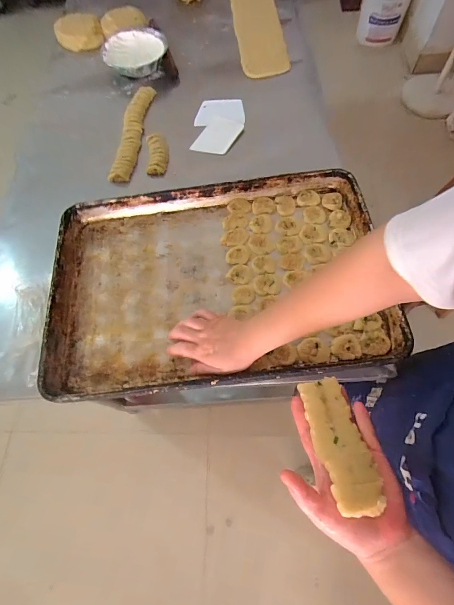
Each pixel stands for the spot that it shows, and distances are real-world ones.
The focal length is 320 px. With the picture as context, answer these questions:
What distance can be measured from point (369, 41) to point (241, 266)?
7.233ft

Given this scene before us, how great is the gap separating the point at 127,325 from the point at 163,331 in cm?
6.8

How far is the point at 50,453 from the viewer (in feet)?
3.667

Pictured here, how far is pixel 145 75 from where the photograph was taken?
2.739 ft

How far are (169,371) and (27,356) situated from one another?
25.7 cm

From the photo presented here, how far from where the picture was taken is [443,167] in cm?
166.1

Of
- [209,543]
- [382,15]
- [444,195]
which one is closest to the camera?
[444,195]

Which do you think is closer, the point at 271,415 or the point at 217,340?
the point at 217,340

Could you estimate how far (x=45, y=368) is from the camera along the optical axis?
0.518 meters

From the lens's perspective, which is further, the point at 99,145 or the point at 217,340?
the point at 99,145

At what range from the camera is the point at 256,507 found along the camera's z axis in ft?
3.416

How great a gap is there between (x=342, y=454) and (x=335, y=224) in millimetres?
442

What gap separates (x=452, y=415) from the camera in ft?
1.154

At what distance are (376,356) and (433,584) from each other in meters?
0.299

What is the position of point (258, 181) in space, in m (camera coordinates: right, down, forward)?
(0.063, -0.243, 0.643)

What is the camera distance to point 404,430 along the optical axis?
0.484m

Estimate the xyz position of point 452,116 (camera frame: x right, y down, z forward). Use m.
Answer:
(1.175, -0.971, 1.673)

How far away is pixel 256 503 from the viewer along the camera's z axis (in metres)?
1.049

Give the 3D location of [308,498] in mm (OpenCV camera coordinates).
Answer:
(78, 187, 306)

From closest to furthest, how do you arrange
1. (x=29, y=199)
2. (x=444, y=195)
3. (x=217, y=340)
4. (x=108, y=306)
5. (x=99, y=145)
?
(x=444, y=195) → (x=217, y=340) → (x=108, y=306) → (x=29, y=199) → (x=99, y=145)

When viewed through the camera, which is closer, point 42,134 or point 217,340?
point 217,340

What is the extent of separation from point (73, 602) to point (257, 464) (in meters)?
0.958

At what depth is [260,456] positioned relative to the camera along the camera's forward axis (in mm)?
1131
